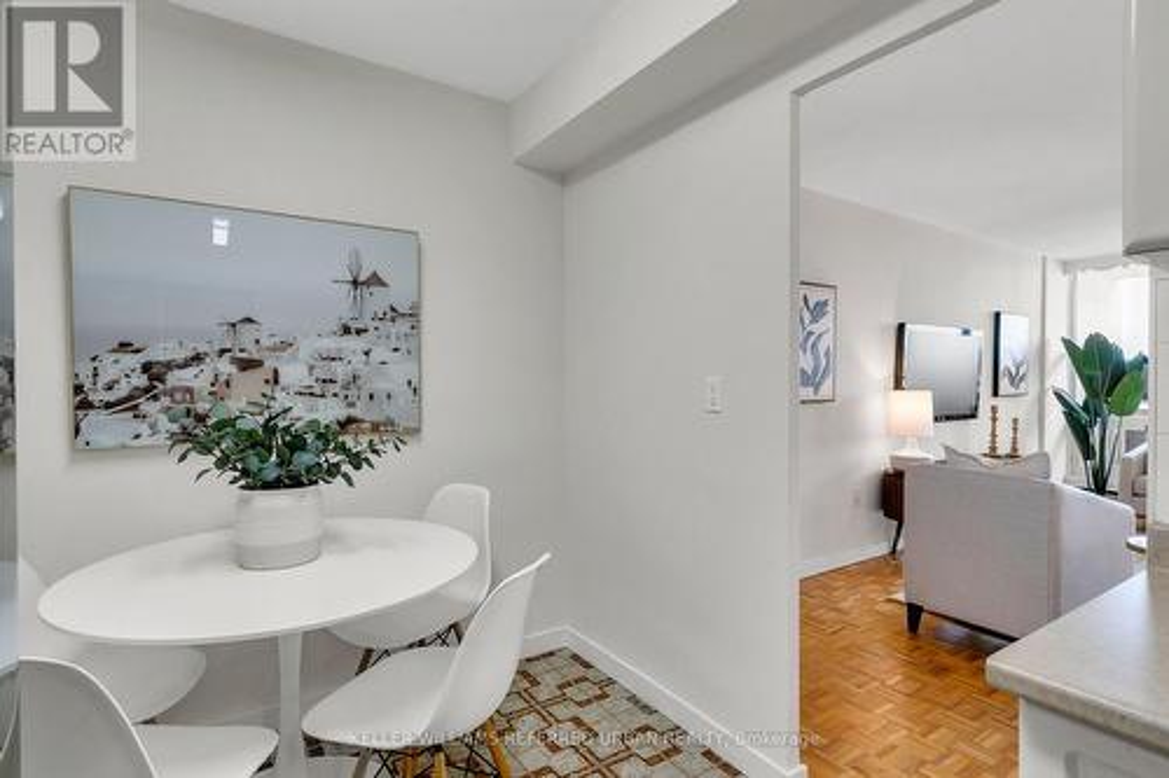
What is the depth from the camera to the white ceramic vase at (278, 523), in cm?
148.1
